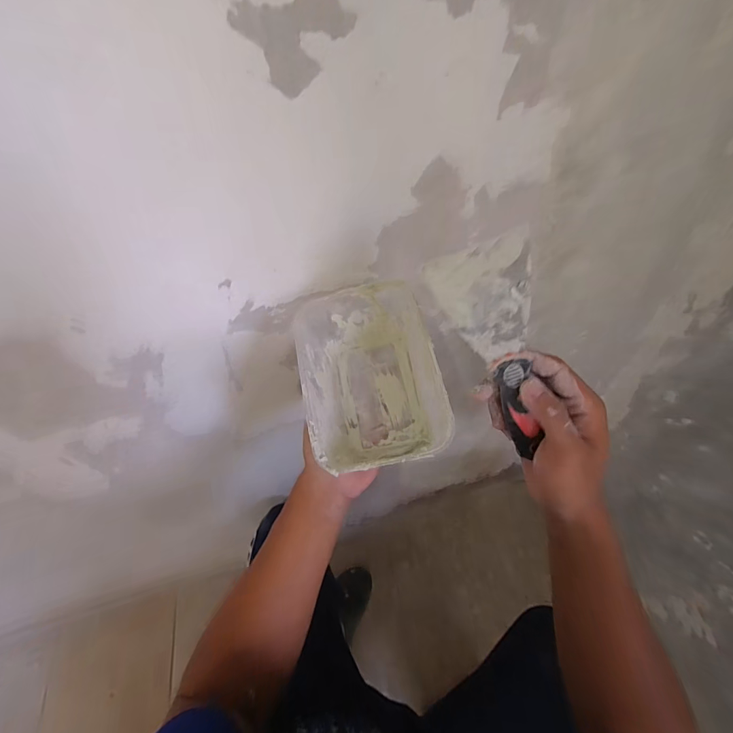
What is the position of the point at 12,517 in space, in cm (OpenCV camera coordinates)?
(-53.9, 23.0, 58.2)

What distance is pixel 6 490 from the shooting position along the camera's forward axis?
539mm

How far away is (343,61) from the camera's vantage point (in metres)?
0.280

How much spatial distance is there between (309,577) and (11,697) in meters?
1.312

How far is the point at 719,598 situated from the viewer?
67.9 cm

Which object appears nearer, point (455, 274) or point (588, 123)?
point (455, 274)

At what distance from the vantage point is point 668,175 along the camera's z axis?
0.439 metres

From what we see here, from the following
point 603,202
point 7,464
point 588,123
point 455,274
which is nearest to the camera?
point 455,274

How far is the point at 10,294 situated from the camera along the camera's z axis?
33.8 cm

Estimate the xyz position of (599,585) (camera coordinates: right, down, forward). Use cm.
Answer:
(20.0, 18.9, 32.9)

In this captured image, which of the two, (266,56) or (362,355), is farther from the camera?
(362,355)

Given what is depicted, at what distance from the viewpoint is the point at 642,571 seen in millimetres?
826

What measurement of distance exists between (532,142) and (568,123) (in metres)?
0.037

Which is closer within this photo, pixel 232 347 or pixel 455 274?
pixel 455 274

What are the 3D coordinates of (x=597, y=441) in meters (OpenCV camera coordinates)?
(0.175, 0.057, 0.290)

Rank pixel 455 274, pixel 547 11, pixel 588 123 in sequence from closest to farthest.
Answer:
pixel 455 274
pixel 547 11
pixel 588 123

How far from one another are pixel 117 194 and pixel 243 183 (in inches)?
3.91

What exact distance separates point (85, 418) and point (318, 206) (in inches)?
15.37

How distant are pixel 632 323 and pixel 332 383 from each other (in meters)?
0.637

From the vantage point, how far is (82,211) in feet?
1.028

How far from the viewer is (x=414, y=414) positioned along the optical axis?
1.260ft

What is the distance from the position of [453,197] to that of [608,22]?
6.70 inches

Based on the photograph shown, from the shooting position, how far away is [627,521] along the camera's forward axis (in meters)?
0.845
